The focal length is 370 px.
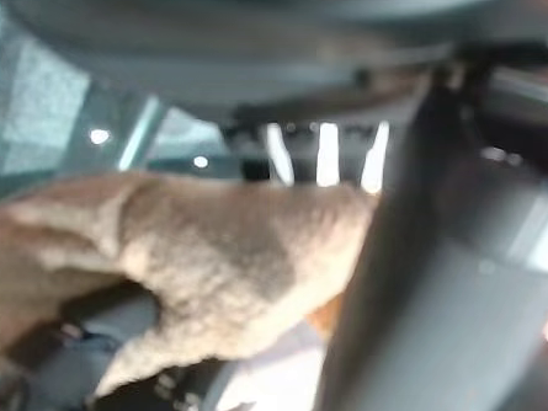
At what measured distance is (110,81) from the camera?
6.9 centimetres

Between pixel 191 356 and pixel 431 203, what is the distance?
103 mm

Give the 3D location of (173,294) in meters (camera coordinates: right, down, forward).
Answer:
(-0.029, 0.027, 0.115)

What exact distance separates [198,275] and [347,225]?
0.152 feet

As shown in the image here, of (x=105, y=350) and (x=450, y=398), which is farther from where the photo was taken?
(x=105, y=350)

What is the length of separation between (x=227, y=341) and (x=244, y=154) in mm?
57

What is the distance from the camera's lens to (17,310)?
11.6cm

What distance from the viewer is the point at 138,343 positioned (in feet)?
0.41

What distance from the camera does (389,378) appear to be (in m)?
0.06

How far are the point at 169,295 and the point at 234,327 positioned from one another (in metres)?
0.02

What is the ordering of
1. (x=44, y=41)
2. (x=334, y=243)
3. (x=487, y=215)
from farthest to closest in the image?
(x=334, y=243) > (x=44, y=41) > (x=487, y=215)

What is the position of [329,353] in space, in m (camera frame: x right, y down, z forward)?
(0.012, 0.031, 0.075)

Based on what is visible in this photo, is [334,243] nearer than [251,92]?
No

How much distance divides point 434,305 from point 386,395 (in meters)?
0.02

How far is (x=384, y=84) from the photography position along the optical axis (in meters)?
0.06

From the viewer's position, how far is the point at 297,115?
0.07 meters

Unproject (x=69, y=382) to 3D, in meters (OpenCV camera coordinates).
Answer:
(-0.055, 0.049, 0.109)

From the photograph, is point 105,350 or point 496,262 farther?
point 105,350

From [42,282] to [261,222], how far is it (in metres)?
0.06

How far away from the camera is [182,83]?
0.221 feet

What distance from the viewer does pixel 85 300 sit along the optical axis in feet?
0.37

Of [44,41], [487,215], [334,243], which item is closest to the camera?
[487,215]

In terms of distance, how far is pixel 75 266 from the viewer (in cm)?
11.5
